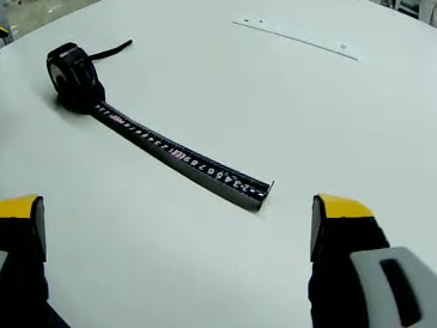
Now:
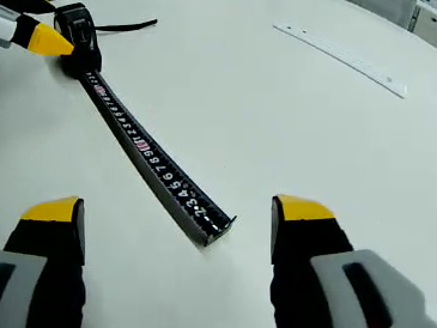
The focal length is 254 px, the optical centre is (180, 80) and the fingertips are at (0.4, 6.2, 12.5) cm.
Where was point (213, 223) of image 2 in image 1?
[258, 191]
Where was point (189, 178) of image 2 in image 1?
[227, 167]
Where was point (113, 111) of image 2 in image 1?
[138, 134]
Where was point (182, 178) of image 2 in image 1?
[222, 169]
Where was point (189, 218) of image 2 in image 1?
[241, 195]
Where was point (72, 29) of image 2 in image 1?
[75, 70]
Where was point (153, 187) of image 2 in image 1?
[202, 182]
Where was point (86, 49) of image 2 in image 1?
[91, 85]
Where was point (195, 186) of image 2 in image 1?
[234, 171]
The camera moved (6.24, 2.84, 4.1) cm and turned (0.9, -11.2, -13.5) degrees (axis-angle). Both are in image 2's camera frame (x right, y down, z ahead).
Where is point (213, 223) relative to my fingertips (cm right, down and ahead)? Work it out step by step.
Same point in image 1: (258, 191)
Lens distortion: large, but it mostly cancels out here
Corrected for the turn = (258, 191) rotated by (-0.9, 11.2, 13.5) degrees = (285, 227)
Disparity in x = 285 − 213 = 72 px
Pixels from centre = 285 − 180 = 105 px
Depth = (focal length × move right − pixels from centre × move ahead) ÷ disparity = (254 × 6.24 − 105 × 4.1) ÷ 72 = (1584.96 − 430.5) ÷ 72 = 1154.46 ÷ 72 = 16.0 cm
Right of the camera ≈ 2.3 cm
Down from the camera ≈ 10.2 cm
From the fingertips = (right, down, depth) − fingertips = (2.3, 10.2, 16.0) − (0.4, 6.2, 12.5) = (1.9, 4.0, 3.5) cm
Between the fingers? no
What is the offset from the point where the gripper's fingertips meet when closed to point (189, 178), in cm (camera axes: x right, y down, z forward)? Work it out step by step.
Same point in image 1: (227, 167)
Lens distortion: small
Corrected for the turn = (227, 167) rotated by (-0.9, 11.2, 13.5) degrees = (257, 191)
Disparity in x = 257 − 189 = 68 px
Pixels from centre = 257 − 180 = 77 px
Depth = (focal length × move right − pixels from centre × move ahead) ÷ disparity = (254 × 6.24 − 77 × 4.1) ÷ 68 = (1584.96 − 315.7) ÷ 68 = 1269.26 ÷ 68 = 18.7 cm
Right of the camera ≈ 0.7 cm
Down from the camera ≈ 7.7 cm
From the fingertips = (right, down, depth) − fingertips = (0.7, 7.7, 18.7) − (0.4, 6.2, 12.5) = (0.3, 1.5, 6.2) cm
Between the fingers? no
